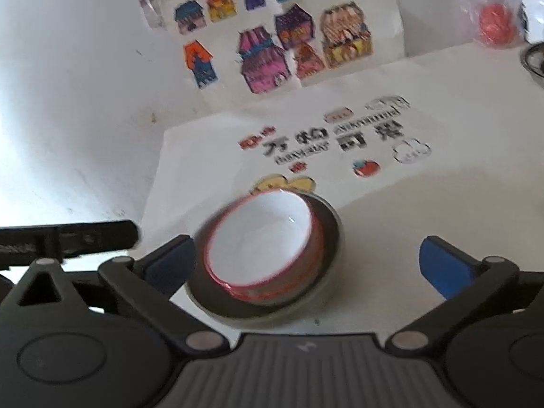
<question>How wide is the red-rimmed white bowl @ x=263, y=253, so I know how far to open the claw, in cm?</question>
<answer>Close to 8.4 cm.</answer>
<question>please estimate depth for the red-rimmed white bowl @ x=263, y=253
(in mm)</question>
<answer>About 246 mm.</answer>
